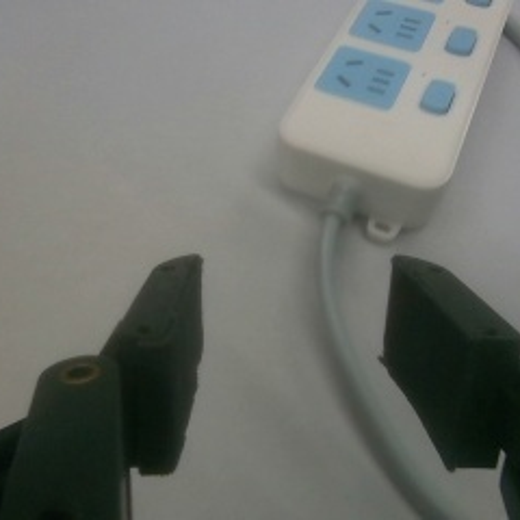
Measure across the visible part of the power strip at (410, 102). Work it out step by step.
Actual span ~ 7.0 cm
Endpoints: (326, 55), (464, 132)
Span in pixels = sqrt((464 - 326)**2 + (132 - 55)**2) = 158 px
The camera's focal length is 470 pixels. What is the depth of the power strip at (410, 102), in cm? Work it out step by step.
Depth = focal length * actual span / span in pixels = 470 * 7.0 / 158 = 20.8 cm
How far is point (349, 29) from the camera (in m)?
0.22
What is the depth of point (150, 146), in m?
0.23
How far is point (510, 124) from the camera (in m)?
0.23
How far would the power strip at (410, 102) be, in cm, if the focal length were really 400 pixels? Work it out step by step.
Depth = focal length * actual span / span in pixels = 400 * 7.0 / 158 = 17.7 cm
